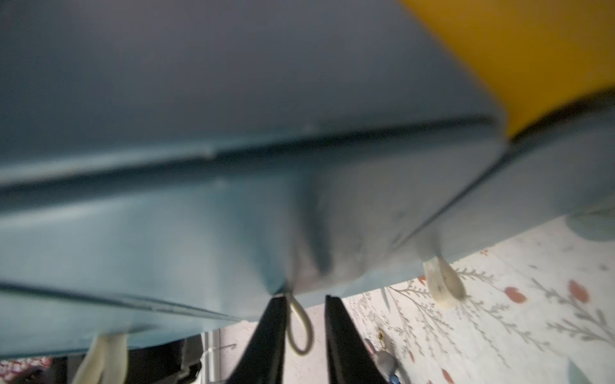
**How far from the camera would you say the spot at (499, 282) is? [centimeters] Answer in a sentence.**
From the lens, the spot at (499, 282) is about 11.9 centimeters away.

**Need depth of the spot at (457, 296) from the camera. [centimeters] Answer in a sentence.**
In this image, the depth of the spot at (457, 296) is roughly 9.4 centimeters.

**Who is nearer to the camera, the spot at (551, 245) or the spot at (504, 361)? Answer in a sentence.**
Of the spot at (551, 245) and the spot at (504, 361), the camera is closer to the spot at (551, 245).

